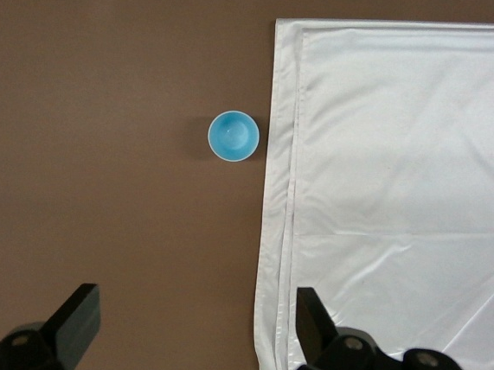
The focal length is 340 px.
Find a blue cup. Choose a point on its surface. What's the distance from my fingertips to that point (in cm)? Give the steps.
Where the fingertips would meet: at (198, 302), depth ~ 16.4 cm
Blue cup: at (233, 133), depth ~ 58.6 cm
Ahead = object depth - fingertip depth = 58.6 - 16.4 = 42.2 cm
Right of the fingertips ~ 3.3 cm
Down from the fingertips ~ -13.6 cm
Distance = sqrt(ahead**2 + right**2 + down**2) = sqrt(42.2**2 + 3.3**2 + (-13.6)**2) = 44.5 cm
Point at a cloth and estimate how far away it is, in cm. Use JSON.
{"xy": [379, 195], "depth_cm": 59.0}
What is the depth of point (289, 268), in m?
0.615
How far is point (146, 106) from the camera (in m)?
0.588
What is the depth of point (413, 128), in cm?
57.2
